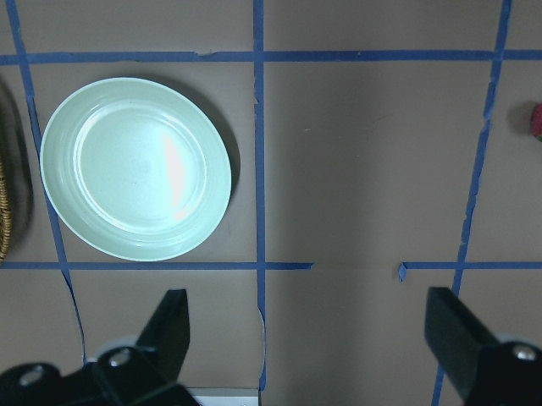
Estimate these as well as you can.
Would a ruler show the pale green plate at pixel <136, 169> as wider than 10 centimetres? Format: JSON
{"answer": true}
